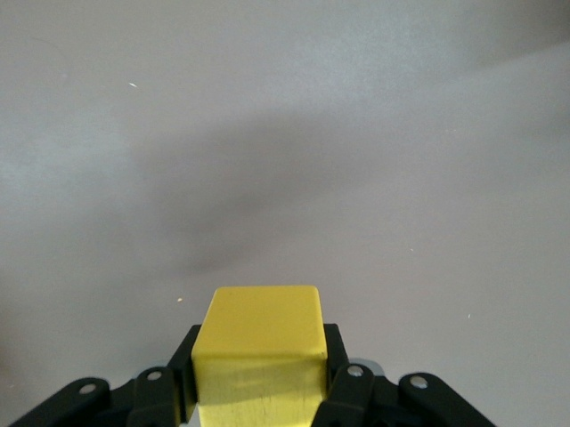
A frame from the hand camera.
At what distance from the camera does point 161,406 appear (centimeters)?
Around 9.5 cm
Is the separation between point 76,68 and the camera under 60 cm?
Yes
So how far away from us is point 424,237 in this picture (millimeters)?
Around 428 mm
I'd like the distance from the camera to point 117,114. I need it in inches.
Around 15.7 in
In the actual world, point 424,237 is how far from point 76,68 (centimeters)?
Around 45.4 cm
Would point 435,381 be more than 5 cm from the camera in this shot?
Yes
